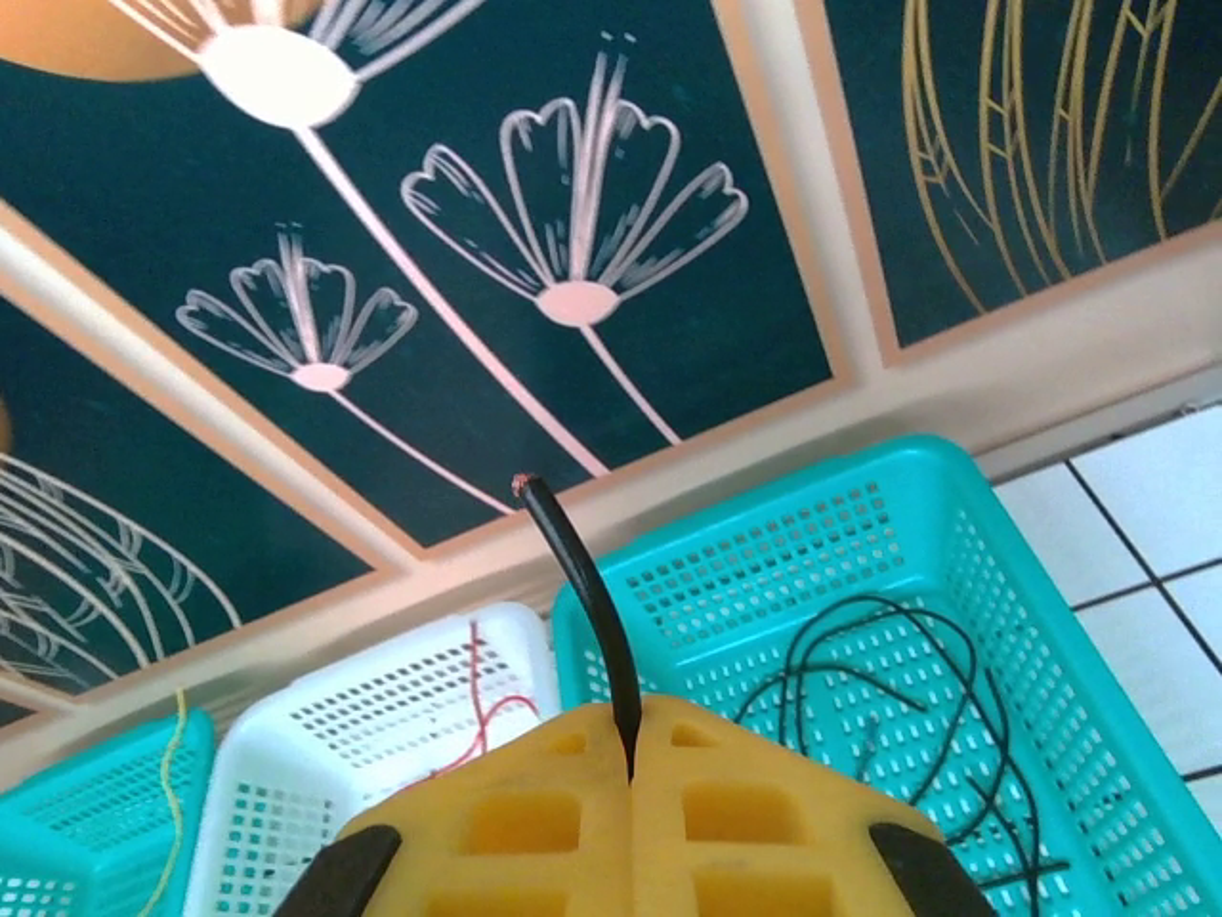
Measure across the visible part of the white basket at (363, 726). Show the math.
Real size: about 27.0 cm
Edge pixels: (195, 857), (535, 618)
Size in pixels = sqrt((535 - 195)^2 + (857 - 618)^2) = 416 px
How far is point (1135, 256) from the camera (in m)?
0.439
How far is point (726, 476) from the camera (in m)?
0.526
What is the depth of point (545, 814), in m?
0.071
